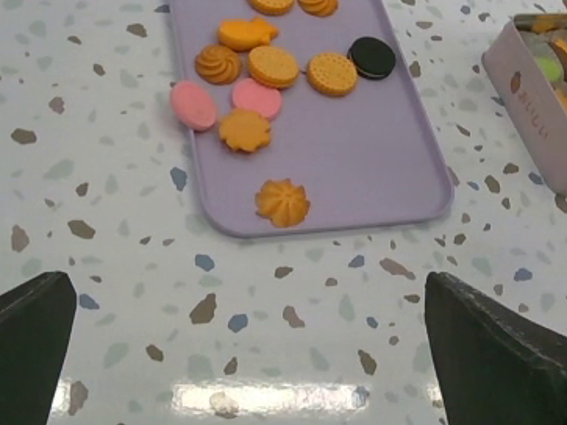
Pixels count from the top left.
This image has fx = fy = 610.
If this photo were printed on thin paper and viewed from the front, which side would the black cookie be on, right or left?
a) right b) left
a
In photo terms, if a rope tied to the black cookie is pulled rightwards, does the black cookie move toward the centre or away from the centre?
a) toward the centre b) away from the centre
b
